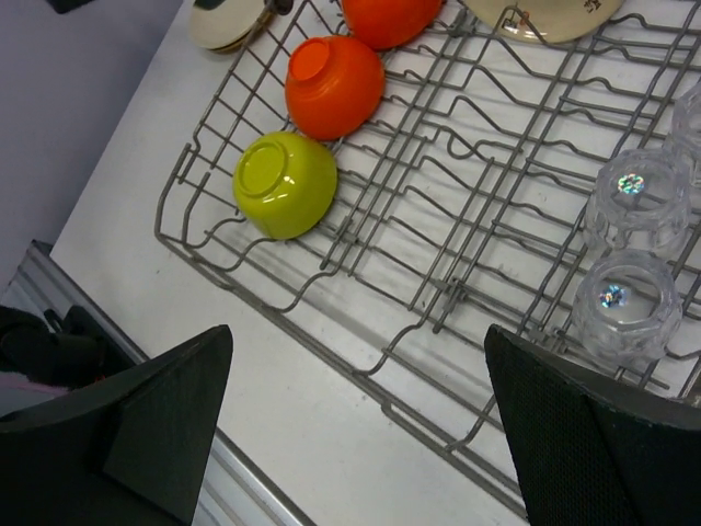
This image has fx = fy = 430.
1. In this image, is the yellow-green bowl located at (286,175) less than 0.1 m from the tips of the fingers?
no
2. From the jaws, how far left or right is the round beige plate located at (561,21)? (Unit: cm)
right: 16.9 cm
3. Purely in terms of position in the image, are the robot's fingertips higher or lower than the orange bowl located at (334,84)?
lower
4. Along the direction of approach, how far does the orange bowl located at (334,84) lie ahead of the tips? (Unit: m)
0.316 m
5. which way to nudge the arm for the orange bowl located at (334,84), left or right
left
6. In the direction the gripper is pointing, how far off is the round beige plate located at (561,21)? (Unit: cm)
30.5 cm
